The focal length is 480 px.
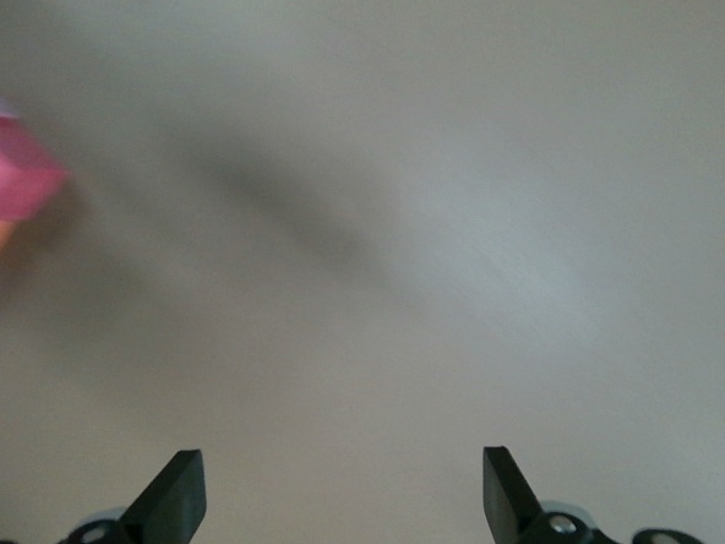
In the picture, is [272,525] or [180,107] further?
[272,525]

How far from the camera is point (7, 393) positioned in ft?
1.463

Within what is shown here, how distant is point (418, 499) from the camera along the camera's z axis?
43.9 centimetres

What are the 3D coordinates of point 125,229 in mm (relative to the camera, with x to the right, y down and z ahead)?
(-204, -36, 413)

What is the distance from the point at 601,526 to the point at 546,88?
0.398m

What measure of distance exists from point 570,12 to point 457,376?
30.8cm

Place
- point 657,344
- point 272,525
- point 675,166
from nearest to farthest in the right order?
point 675,166, point 657,344, point 272,525

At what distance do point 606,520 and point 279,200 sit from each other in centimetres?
42.0

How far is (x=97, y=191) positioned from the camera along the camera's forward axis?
41.0 cm

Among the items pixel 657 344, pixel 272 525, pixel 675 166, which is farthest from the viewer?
pixel 272 525

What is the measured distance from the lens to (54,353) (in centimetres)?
43.7

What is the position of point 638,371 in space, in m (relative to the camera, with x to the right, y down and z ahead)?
(0.244, 0.088, 0.407)

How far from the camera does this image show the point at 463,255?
1.312 feet

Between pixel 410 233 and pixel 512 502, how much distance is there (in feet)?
0.981

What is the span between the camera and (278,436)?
1.432ft

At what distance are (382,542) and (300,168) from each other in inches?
14.05

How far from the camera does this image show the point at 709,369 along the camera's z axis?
402mm

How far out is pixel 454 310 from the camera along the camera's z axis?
1.338 feet

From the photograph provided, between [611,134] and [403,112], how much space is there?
0.169 metres

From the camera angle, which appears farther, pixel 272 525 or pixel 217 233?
pixel 272 525

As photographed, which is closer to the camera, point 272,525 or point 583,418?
point 583,418

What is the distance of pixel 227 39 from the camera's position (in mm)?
383

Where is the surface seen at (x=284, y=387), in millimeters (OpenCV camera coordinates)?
(-70, 105, 428)
